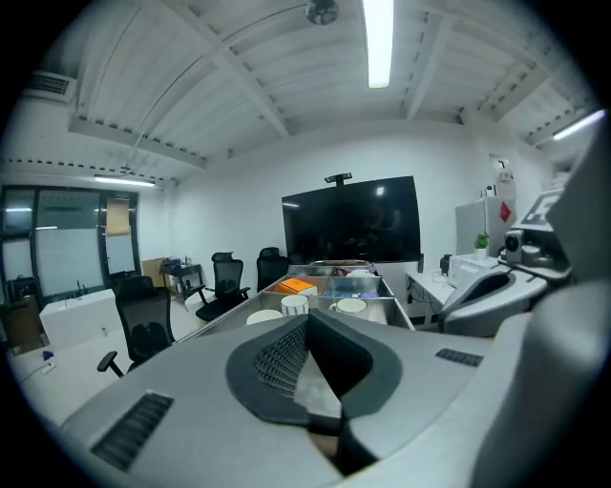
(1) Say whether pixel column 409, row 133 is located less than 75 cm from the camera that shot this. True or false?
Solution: false
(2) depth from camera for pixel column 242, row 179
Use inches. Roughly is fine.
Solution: Depth: 83 in.
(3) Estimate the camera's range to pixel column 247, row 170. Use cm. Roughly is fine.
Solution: 208 cm, roughly.
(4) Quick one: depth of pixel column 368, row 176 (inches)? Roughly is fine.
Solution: Around 63 in.
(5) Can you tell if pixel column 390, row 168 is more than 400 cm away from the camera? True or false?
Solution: false
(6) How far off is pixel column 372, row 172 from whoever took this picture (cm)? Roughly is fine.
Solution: Approximately 157 cm.
